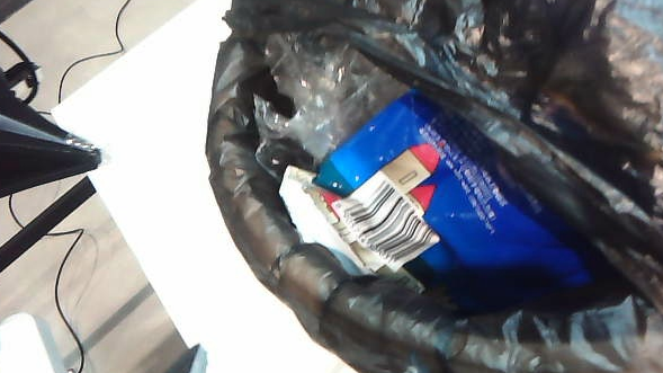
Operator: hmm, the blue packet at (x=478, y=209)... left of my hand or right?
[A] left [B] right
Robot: [B] right
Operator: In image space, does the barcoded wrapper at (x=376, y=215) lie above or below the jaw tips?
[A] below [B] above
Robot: [B] above
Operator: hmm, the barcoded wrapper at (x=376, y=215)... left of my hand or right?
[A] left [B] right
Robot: [B] right
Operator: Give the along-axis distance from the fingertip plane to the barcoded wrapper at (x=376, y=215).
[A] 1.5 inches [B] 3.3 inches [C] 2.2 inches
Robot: [B] 3.3 inches
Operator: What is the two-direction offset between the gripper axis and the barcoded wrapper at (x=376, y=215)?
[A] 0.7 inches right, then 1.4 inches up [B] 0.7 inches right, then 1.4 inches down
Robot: [B] 0.7 inches right, then 1.4 inches down
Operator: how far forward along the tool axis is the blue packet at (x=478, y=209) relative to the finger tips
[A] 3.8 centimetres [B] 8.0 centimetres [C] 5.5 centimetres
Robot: [B] 8.0 centimetres
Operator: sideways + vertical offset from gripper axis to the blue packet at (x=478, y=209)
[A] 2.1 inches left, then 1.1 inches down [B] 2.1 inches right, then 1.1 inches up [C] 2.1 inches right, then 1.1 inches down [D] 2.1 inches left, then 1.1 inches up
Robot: [C] 2.1 inches right, then 1.1 inches down
